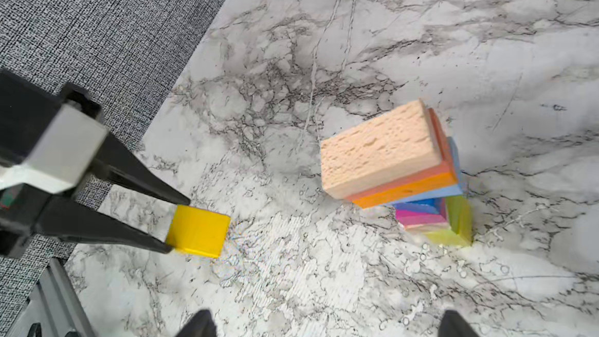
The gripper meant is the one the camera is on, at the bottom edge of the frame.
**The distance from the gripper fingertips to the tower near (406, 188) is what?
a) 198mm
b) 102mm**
b

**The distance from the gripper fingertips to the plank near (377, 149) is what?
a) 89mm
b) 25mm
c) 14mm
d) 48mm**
a

